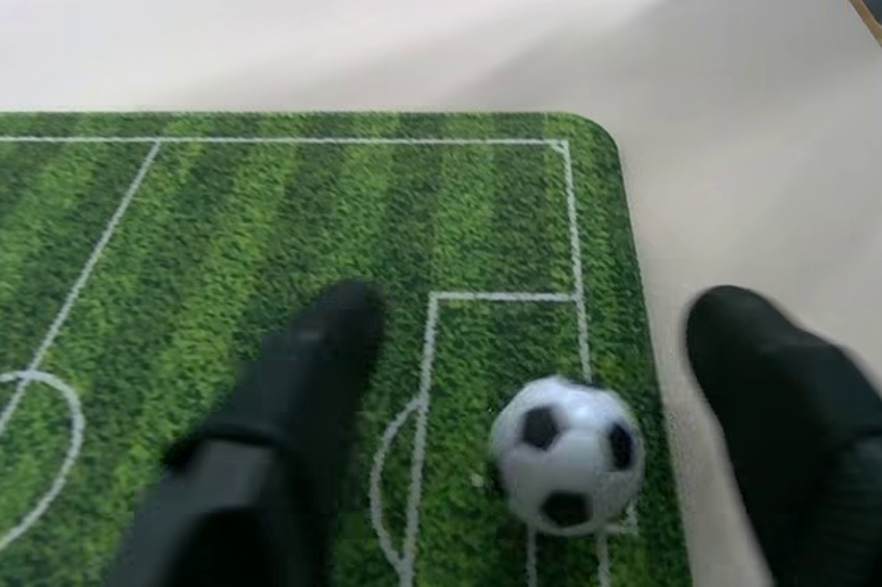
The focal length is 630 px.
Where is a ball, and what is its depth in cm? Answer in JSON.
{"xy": [565, 455], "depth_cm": 9.4}
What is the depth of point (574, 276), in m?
0.144
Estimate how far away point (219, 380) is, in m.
0.130
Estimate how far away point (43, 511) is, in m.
0.114
